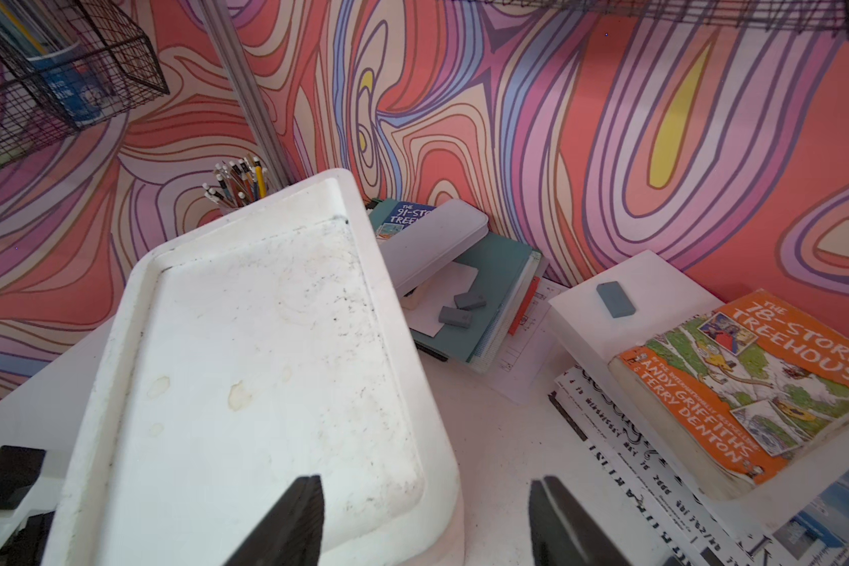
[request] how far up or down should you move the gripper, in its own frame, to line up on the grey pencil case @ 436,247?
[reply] Down by 7.0 centimetres
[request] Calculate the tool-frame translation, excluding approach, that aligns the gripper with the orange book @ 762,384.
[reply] Right by 29.5 centimetres, down by 10.9 centimetres
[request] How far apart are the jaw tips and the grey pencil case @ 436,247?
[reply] About 43.6 centimetres
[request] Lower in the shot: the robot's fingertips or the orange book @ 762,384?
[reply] The robot's fingertips
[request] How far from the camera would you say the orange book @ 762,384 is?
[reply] About 30.4 centimetres
